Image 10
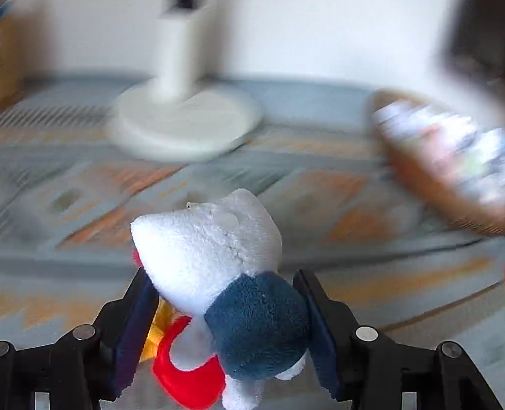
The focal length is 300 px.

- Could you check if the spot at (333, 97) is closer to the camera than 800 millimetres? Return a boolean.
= true
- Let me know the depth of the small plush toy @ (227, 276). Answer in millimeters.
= 98
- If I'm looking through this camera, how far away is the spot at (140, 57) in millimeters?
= 351
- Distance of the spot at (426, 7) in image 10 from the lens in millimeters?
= 360
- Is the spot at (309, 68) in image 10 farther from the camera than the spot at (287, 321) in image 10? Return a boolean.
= true
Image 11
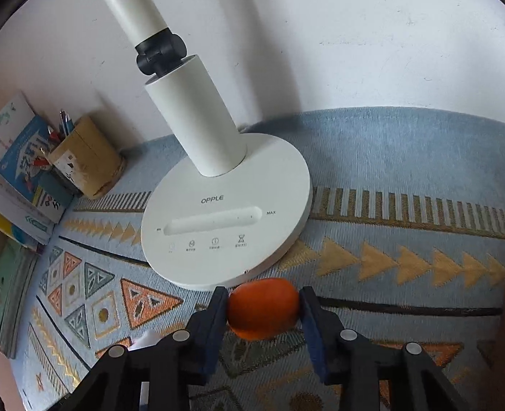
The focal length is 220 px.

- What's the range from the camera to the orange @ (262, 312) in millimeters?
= 98
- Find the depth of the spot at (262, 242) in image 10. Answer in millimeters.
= 110
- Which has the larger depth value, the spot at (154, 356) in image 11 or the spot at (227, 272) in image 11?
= spot at (227, 272) in image 11
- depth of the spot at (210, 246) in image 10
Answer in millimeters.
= 103
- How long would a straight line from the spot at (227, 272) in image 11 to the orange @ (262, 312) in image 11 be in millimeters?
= 45
